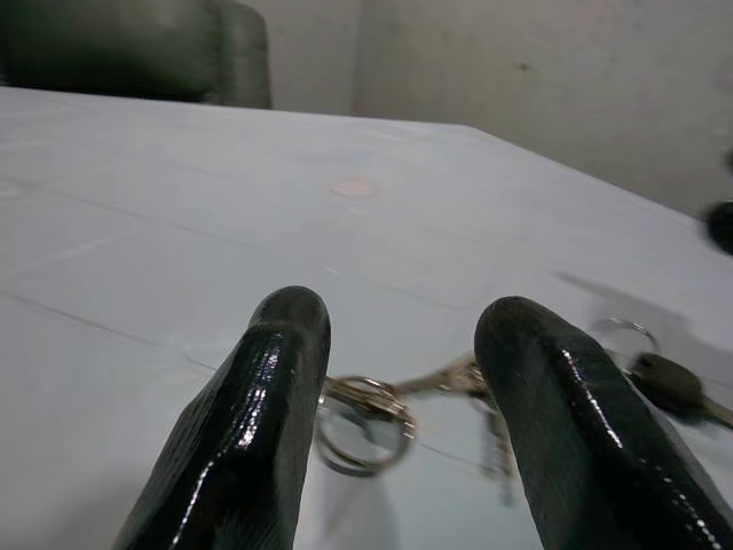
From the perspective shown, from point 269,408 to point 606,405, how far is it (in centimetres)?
4.6

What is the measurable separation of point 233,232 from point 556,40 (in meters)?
0.839

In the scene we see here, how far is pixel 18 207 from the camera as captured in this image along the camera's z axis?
334 mm

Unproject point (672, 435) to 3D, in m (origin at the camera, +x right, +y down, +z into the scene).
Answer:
(0.040, 0.022, 0.062)

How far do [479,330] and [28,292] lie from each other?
0.249 m

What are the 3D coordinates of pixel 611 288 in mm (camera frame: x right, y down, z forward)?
(177, 11, 346)

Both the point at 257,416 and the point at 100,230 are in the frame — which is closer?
the point at 257,416

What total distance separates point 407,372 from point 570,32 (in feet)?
2.968

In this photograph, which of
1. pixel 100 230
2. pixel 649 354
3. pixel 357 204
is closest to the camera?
pixel 649 354

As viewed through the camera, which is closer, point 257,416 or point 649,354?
point 257,416

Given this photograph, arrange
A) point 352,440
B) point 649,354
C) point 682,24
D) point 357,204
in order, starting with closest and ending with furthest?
1. point 352,440
2. point 649,354
3. point 357,204
4. point 682,24

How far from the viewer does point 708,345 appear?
289 millimetres

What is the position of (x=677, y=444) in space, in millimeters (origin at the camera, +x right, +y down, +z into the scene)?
(40, 23, 61)

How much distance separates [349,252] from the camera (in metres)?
0.342

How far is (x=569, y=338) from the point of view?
7.7 centimetres

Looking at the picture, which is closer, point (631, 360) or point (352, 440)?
point (352, 440)

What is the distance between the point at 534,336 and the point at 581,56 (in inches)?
38.04

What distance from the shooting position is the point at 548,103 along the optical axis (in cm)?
92.6

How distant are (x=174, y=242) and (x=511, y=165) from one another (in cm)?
59.9

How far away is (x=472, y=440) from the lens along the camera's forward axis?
7.68 inches

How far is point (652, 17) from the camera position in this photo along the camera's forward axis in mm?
826

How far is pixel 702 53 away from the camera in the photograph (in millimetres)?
808

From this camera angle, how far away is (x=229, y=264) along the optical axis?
302 mm
